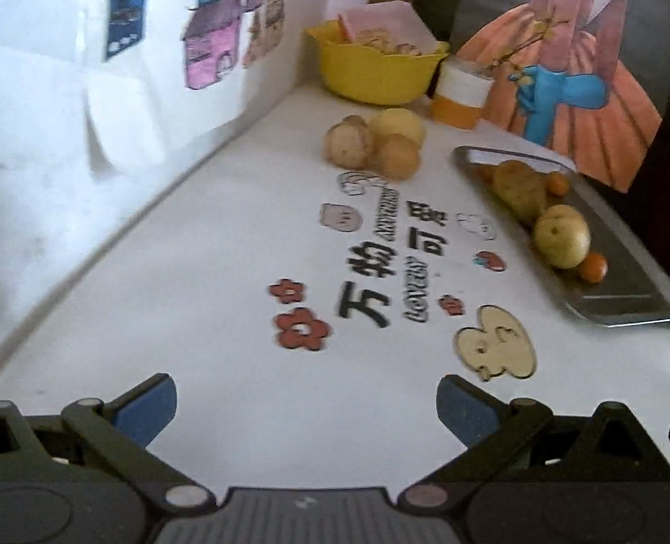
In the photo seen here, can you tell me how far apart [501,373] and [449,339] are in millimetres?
39

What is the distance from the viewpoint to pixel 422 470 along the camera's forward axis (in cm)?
17.0

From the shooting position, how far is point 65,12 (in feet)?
0.43

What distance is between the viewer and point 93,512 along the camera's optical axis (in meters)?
0.05

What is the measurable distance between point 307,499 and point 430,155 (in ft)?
1.50

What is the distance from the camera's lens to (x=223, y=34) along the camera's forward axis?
0.27 meters

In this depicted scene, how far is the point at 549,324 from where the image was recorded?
270 mm

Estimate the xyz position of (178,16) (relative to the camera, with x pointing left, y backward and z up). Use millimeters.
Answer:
(98, -214, 168)

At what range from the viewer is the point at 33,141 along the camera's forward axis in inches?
5.72

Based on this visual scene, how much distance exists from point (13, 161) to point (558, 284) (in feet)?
1.24

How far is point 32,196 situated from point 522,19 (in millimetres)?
952

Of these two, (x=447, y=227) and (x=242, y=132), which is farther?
(x=242, y=132)

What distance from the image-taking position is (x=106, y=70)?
177 millimetres

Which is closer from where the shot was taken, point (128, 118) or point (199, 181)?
point (128, 118)

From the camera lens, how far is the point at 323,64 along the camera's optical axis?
54.1 centimetres

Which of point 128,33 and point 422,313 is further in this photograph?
point 422,313

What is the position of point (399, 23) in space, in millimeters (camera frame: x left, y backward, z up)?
(-104, -531, 376)
